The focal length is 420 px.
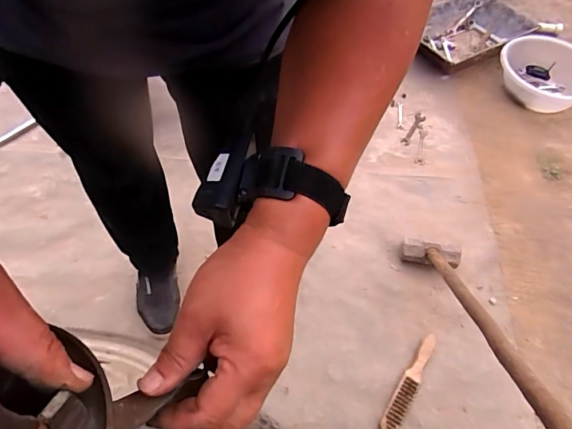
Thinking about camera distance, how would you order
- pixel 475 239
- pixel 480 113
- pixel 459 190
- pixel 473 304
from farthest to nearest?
pixel 480 113
pixel 459 190
pixel 475 239
pixel 473 304

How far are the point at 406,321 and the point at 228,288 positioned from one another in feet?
2.708

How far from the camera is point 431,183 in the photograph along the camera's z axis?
49.62 inches

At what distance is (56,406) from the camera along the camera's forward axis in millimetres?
205

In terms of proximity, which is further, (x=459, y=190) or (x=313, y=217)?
(x=459, y=190)

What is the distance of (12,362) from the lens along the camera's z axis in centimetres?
19.8

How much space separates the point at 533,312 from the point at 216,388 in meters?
1.016

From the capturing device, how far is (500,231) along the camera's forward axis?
1.139 meters

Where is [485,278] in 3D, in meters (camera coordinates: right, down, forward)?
(0.525, 0.169, 1.058)

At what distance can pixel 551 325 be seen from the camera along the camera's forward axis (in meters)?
0.986

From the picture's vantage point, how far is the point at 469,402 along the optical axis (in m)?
0.877

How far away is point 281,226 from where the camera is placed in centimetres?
27.2

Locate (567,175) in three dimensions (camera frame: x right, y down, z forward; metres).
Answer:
(0.889, -0.123, 1.267)

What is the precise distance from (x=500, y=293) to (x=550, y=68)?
100.5 centimetres

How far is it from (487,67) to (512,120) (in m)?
0.277

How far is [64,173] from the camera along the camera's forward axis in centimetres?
129.5

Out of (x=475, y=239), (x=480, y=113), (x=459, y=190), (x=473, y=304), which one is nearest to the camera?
(x=473, y=304)

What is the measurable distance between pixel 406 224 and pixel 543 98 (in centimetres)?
77.0

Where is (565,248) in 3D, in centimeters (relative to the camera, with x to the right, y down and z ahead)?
(75.8, 9.2, 107.9)

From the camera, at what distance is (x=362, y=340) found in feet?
3.252

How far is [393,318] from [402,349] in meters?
0.078

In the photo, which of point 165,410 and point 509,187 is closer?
point 165,410

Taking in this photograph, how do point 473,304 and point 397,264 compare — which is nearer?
point 473,304
